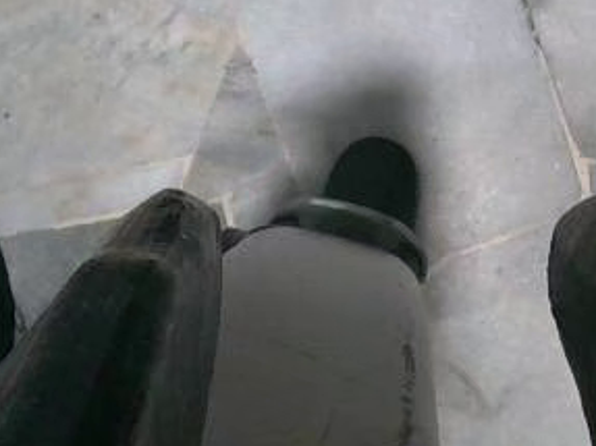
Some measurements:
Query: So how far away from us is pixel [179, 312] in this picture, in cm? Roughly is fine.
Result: approx. 8 centimetres
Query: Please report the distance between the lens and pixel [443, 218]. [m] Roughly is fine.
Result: approx. 0.63 metres
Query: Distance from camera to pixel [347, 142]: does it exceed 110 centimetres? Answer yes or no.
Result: no
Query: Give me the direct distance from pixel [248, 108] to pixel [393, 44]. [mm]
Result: approx. 119 millimetres
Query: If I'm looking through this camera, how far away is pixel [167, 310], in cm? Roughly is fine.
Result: approx. 7 centimetres
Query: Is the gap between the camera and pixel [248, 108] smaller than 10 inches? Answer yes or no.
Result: no
